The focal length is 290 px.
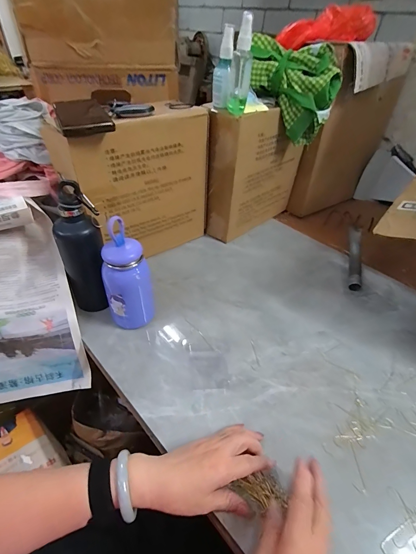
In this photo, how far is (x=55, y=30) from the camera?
0.646m

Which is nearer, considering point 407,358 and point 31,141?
point 407,358

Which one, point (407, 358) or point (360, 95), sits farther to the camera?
point (360, 95)

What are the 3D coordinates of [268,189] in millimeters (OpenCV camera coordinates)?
(157, -222, 787)

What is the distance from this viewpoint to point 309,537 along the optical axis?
24.5 centimetres

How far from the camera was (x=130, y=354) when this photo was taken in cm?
47.3

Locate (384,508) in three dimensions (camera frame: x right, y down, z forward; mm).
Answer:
(207, 273, 323)

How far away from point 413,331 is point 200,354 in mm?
415

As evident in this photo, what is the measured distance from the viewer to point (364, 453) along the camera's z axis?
0.371m

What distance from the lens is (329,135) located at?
0.811 m

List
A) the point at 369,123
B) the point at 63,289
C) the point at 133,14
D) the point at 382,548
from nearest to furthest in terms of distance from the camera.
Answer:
1. the point at 382,548
2. the point at 63,289
3. the point at 133,14
4. the point at 369,123

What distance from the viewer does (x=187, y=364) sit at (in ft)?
1.510

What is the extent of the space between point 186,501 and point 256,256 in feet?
1.766

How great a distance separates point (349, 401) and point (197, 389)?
230 mm

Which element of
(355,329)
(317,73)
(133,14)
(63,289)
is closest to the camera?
(63,289)

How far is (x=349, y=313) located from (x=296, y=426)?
28.0cm

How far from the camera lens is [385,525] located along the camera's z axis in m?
0.311

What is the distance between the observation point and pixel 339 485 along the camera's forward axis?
1.113 feet

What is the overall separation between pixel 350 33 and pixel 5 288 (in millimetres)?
893

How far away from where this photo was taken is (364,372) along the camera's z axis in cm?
47.4

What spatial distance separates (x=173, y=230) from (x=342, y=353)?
0.440 m

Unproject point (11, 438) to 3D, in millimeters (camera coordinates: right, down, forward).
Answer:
(-427, 355, 595)

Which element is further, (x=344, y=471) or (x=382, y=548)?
(x=344, y=471)
